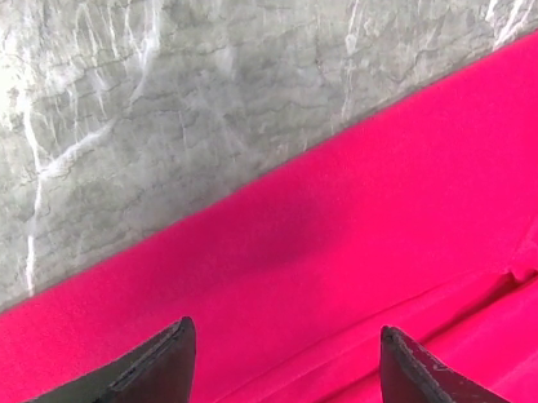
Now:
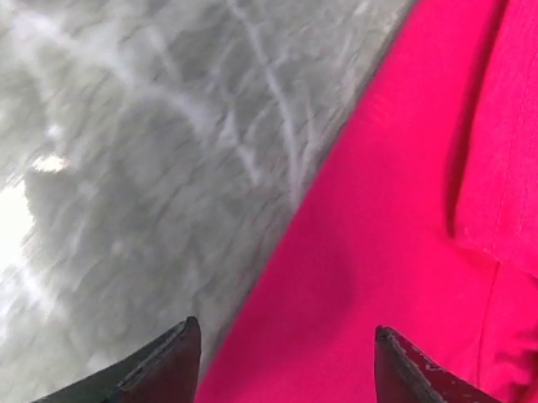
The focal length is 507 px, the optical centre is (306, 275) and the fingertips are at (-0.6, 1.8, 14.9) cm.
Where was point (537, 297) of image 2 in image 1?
out of view
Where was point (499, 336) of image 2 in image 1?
[537, 233]
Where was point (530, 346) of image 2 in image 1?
out of view
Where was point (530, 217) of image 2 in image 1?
out of view
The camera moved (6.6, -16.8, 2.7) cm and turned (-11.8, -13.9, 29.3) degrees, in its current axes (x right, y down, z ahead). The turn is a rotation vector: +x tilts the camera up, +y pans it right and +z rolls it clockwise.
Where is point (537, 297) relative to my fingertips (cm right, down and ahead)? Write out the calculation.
Same point in image 1: out of view, so can't triangulate
Depth ≈ 18.4 cm
Right of the camera = (x - centre x) · depth / focal length = (537 - 306) · 18.4 / 507 = 8.4 cm
Down from the camera = (y - centre y) · depth / focal length = (297 - 275) · 18.4 / 507 = 0.8 cm
From the fingertips = (right, down, depth) - fingertips = (8.4, 0.8, 18.4) - (-0.6, 1.8, 14.9) = (9.0, -1.0, 3.5) cm
Is that point where the fingertips would close? no
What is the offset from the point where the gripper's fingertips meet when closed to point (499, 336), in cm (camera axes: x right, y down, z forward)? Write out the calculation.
Same point in image 1: (537, 233)
Lens distortion: small
Corrected for the turn = (537, 233) rotated by (11.8, 13.9, -29.3) degrees = (630, -57)
Disparity in y = -57 - 336 = -393 px
Pixels from centre = -57 - 275 = -332 px
Depth = (focal length · move down - pixels from centre · move ahead) / disparity = (507 · (-16.8) - (-332) · 2.7) / (-393) = (-8517.6 - (-896.4)) / (-393) = -7621.2 / (-393) = 19.4 cm
Right of the camera = (x - centre x) · depth / focal length = (499 - 306) · 19.4 / 507 = 7.4 cm
Down from the camera = (y - centre y) · depth / focal length = (336 - 275) · 19.4 / 507 = 2.3 cm
From the fingertips = (right, down, depth) - fingertips = (7.4, 2.3, 19.4) - (-0.6, 1.8, 14.9) = (8.0, 0.5, 4.5) cm
Is that point where the fingertips would close? no
